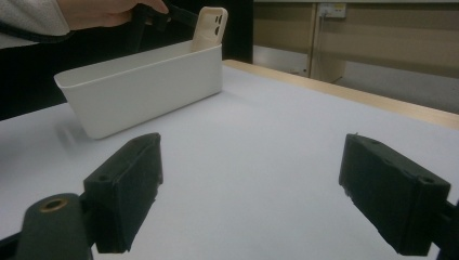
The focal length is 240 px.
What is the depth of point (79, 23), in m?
0.366
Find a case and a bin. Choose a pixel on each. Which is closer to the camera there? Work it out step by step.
Case: pixel (209, 26), depth ~ 47.1 cm
Bin: pixel (146, 88), depth ~ 38.0 cm
Comparison: 38.0 < 47.1
Closer to the camera: bin
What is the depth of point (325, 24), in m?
1.588
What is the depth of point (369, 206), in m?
0.082
